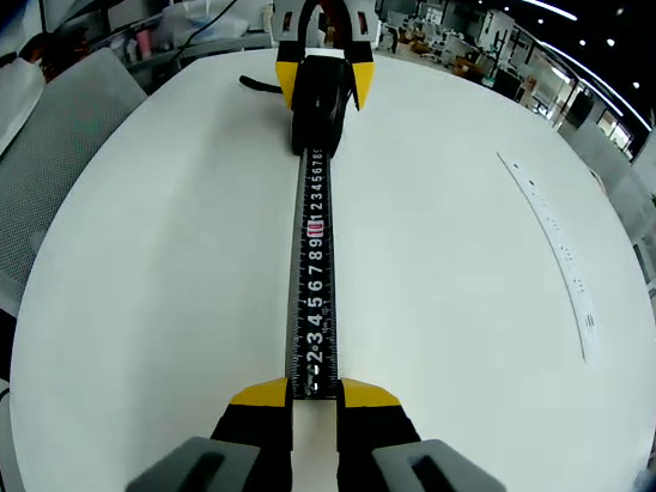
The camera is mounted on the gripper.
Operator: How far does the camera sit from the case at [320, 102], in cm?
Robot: 18.2 cm
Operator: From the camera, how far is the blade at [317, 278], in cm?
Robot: 14.0 cm
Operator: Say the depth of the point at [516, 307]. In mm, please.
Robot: 163 mm
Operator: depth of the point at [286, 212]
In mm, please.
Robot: 186 mm
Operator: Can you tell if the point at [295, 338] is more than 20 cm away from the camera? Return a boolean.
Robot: false
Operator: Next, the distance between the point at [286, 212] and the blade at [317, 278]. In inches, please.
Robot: 2.7 in
